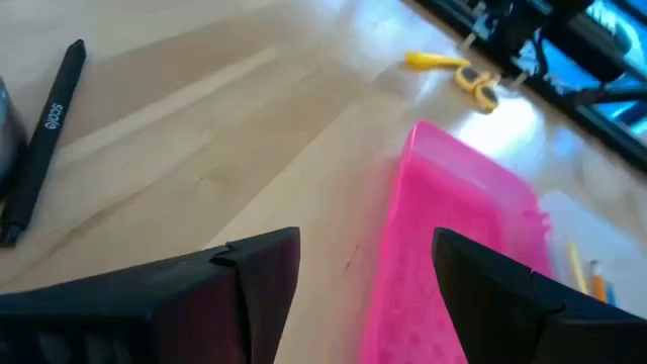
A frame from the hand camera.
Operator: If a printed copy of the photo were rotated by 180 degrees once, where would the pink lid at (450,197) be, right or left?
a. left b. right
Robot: a.
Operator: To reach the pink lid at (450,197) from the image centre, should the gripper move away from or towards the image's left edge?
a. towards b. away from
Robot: b.
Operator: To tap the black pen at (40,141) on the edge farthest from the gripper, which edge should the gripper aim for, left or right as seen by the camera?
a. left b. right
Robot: a.
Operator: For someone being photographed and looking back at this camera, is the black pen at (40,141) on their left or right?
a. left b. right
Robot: b.
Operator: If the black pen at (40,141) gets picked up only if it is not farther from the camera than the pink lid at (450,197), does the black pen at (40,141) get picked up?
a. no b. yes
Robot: b.
